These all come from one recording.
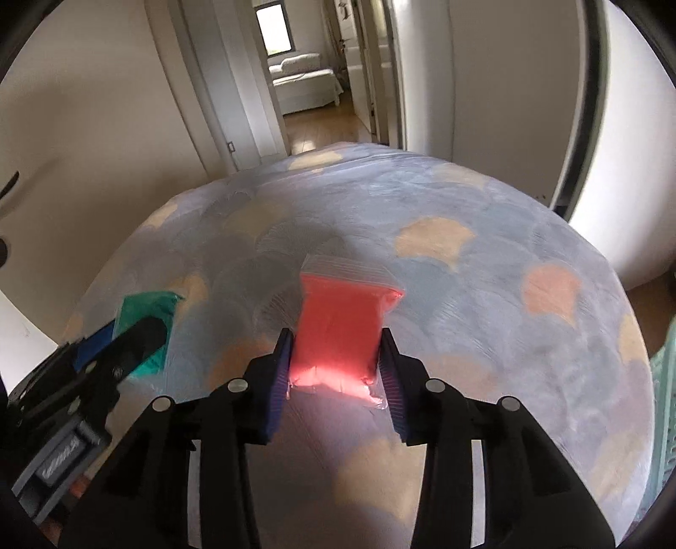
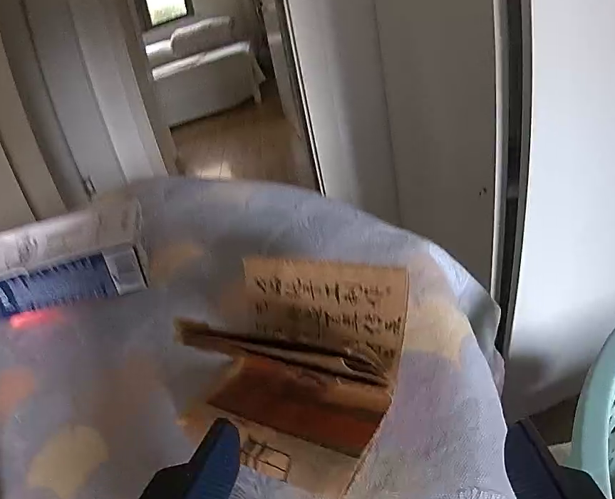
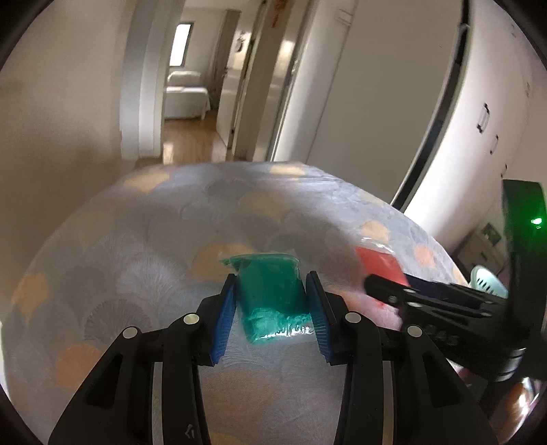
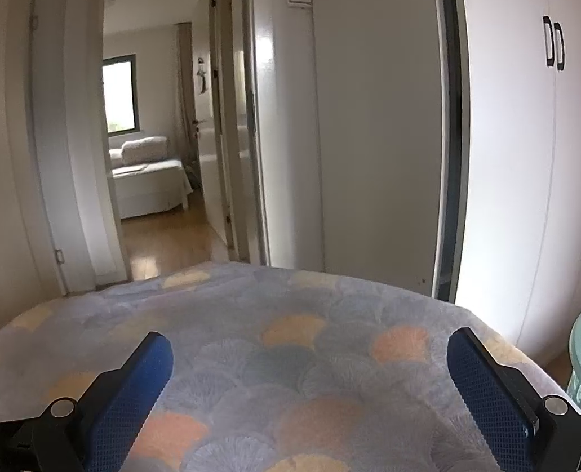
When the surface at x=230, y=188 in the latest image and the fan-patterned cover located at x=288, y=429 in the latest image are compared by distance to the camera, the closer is the fan-patterned cover located at x=288, y=429 in the latest image.
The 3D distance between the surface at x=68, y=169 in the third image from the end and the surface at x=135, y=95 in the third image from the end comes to 54.4 centimeters.
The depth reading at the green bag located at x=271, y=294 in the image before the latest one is 10.8 centimeters.
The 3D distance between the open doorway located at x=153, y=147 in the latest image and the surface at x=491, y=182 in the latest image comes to 448.5 centimeters.
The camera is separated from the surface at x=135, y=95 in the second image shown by 208.6 centimeters.
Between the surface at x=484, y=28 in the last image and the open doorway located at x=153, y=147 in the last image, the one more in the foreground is the surface at x=484, y=28 in the last image.
